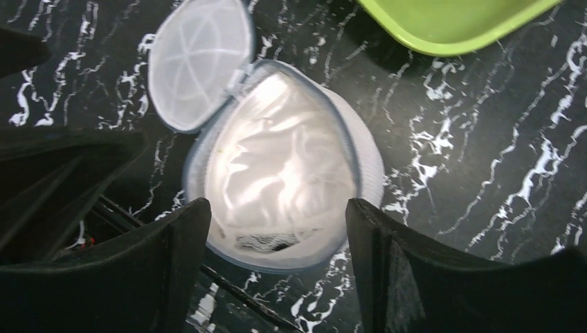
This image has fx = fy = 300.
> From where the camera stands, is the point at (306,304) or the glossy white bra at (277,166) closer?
The glossy white bra at (277,166) is nearer the lens.
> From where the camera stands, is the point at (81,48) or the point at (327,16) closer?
The point at (327,16) is nearer the lens.
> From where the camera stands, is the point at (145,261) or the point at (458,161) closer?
The point at (145,261) is nearer the lens.
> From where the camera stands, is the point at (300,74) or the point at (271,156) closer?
The point at (300,74) is nearer the lens.
